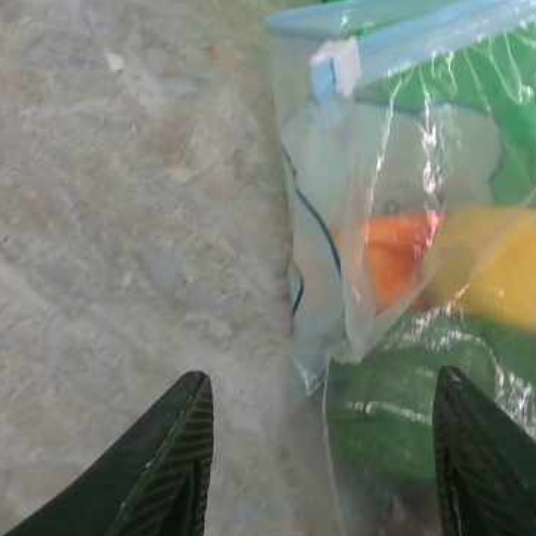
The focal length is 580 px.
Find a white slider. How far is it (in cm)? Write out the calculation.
Pixel: (335, 68)
Endpoints: (333, 40), (337, 93)
Size in the image = √((337 - 333)² + (93 - 40)²) = 53 px
True size ≈ 1.2 cm
Depth = focal length · true size / size in the image = 580 · 1.2 / 53 = 13.1 cm
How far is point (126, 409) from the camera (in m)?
0.199
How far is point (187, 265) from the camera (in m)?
0.240
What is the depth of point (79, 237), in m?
0.222
